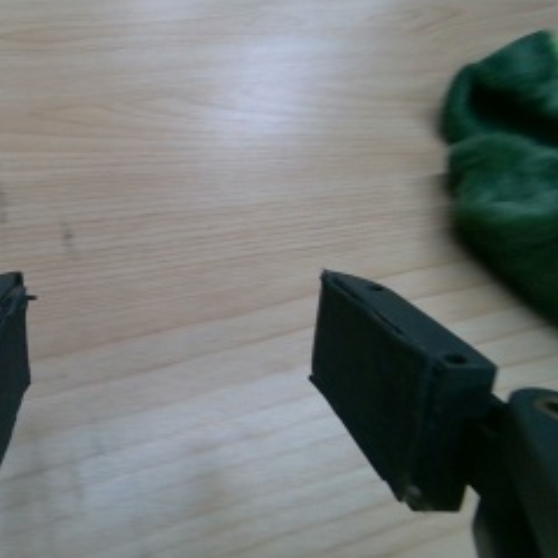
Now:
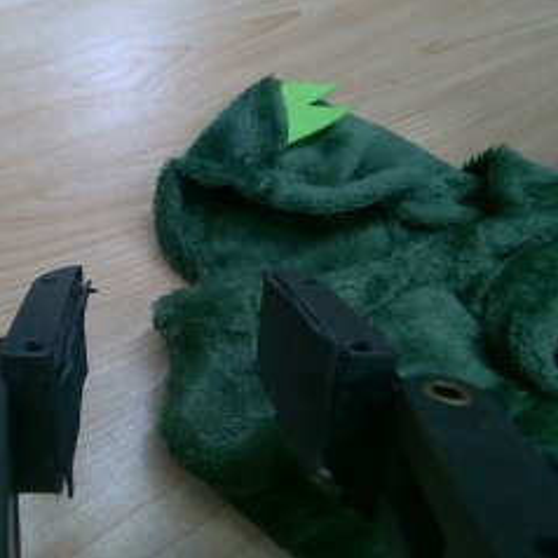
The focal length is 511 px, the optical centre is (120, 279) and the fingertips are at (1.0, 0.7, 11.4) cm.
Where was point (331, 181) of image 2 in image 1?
out of view
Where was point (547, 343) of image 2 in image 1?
out of view
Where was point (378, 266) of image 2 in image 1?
out of view
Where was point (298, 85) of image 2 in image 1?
out of view
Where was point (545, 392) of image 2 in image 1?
out of view
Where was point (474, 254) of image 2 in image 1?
out of view
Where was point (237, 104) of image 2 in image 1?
[518, 43]
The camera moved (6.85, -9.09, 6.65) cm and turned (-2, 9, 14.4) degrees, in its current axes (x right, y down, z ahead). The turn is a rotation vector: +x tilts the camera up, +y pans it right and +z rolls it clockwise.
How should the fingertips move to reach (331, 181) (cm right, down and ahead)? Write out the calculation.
Same point in image 1: out of view, so can't triangulate
Depth ≈ 16.6 cm
Right of the camera = (x - centre x) * depth / focal length = (331 - 120) * 16.6 / 511 = 6.9 cm
Down from the camera = (y - centre y) * depth / focal length = (181 - 279) * 16.6 / 511 = -3.2 cm
From the fingertips = (right, down, depth) - fingertips = (6.9, -3.2, 16.6) - (1.0, 0.7, 11.4) = (5.9, -3.9, 5.2) cm
Between the fingers? no
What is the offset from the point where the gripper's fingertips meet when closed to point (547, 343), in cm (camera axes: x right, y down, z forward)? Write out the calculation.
Same point in image 1: out of view, so can't triangulate
Depth ≈ 12.6 cm
Right of the camera ≈ 10.7 cm
Down from the camera ≈ 1.6 cm
From the fingertips = (right, down, depth) - fingertips = (10.7, 1.6, 12.6) - (1.0, 0.7, 11.4) = (9.7, 0.9, 1.2) cm
Between the fingers? no
